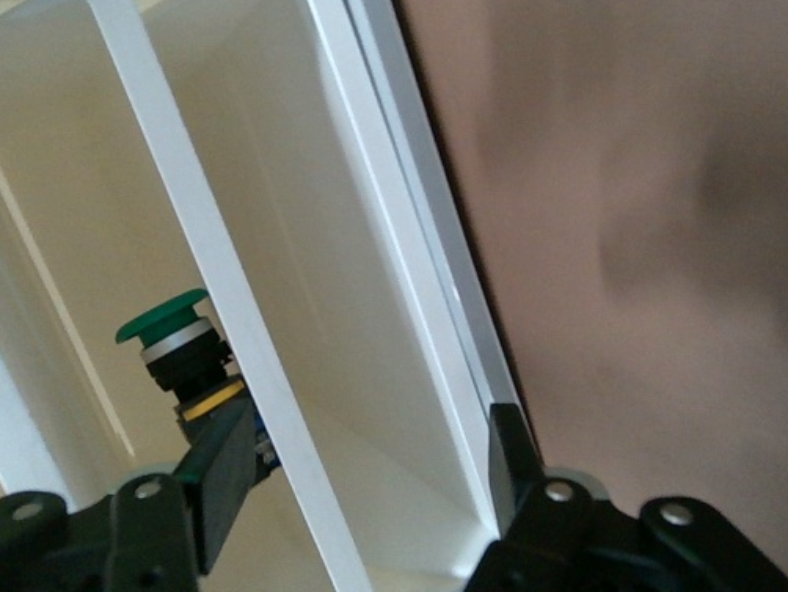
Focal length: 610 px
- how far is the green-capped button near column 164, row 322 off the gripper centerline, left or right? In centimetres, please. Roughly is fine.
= 9 left
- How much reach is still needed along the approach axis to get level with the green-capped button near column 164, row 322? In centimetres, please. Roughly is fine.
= 8
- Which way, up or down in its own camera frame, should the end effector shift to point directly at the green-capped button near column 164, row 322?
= up
